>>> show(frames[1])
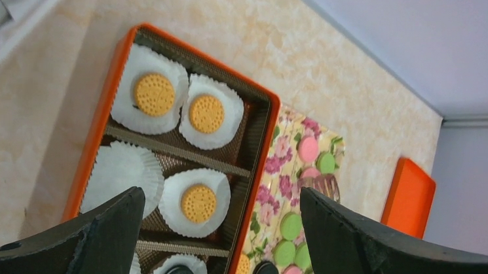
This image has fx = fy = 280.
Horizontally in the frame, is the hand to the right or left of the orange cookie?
right
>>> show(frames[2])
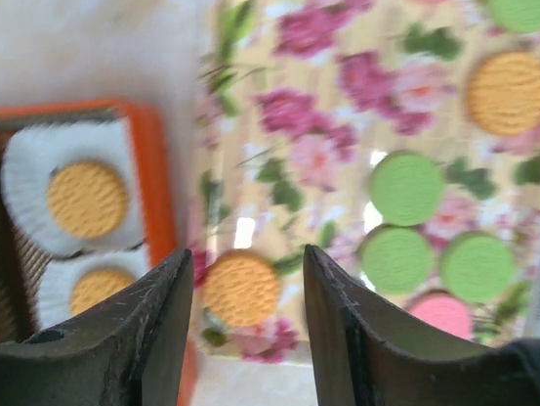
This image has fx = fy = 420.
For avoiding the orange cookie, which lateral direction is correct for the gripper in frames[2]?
left
